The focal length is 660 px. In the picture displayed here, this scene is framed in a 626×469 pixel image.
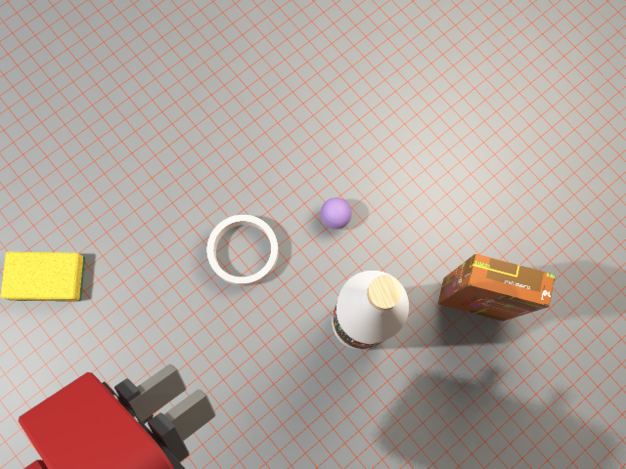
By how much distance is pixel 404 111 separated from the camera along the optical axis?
0.939 metres

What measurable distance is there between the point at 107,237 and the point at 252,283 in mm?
208

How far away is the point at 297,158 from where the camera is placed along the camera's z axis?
3.029 ft

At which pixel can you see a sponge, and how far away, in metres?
[43, 277], 0.858 metres

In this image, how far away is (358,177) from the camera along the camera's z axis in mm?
918

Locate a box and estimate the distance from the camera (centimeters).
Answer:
(496, 288), 70.5 centimeters

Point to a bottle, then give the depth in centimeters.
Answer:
(370,310), 62.3 centimeters

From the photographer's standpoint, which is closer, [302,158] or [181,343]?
[181,343]

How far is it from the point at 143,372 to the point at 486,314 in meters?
0.453

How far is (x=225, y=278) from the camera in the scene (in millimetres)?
862

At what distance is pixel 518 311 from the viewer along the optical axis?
772 millimetres

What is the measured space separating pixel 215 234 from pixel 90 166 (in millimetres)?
207

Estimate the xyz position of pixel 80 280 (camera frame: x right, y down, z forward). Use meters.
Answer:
(-0.305, 0.061, 0.875)

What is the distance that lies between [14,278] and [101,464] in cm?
50.9

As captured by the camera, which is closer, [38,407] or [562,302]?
[38,407]

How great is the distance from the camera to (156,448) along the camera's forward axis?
1.394 ft

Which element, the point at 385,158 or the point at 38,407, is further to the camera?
the point at 385,158

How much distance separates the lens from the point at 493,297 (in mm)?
733

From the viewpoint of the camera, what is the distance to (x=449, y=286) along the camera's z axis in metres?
0.822

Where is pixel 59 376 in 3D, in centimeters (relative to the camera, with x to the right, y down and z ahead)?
(-32.6, 18.3, 85.8)
